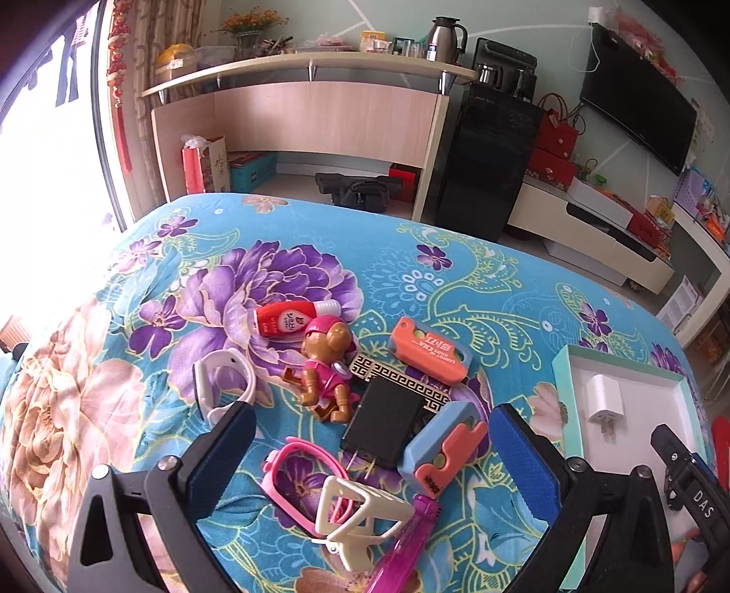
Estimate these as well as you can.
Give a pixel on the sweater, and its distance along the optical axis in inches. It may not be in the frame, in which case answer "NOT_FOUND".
NOT_FOUND
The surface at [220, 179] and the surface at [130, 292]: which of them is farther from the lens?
surface at [220, 179]
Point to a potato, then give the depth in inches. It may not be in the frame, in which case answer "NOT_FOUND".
NOT_FOUND
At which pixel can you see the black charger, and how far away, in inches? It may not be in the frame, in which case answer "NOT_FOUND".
[383, 422], 7 inches
